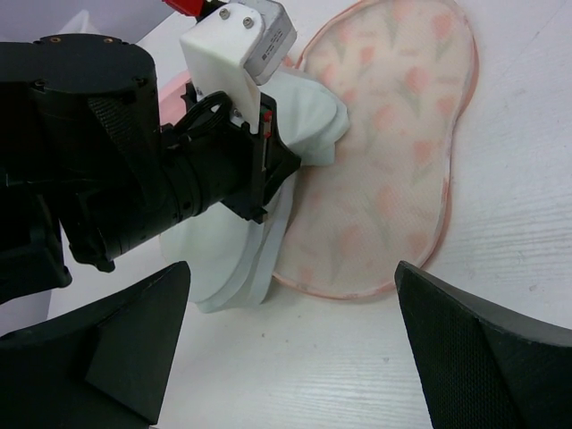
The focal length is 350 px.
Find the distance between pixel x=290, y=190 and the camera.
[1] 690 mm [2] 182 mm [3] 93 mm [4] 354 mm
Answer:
[4]
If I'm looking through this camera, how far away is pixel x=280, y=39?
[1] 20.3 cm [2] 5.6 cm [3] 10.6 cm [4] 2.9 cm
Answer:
[1]
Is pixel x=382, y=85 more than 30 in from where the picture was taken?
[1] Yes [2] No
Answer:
[2]
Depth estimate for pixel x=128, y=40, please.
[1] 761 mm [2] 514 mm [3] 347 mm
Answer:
[1]
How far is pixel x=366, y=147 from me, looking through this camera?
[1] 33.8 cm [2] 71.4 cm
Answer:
[1]
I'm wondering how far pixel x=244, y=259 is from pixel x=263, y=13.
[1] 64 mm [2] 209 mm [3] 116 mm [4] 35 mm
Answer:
[2]
